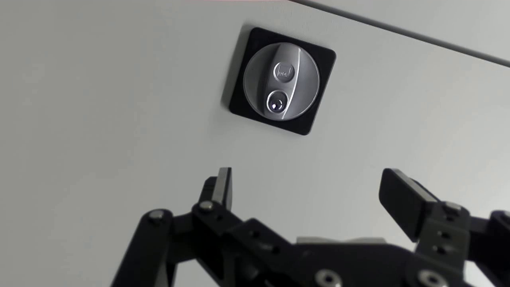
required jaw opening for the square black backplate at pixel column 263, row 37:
85 millimeters
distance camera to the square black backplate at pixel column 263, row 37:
264 millimeters
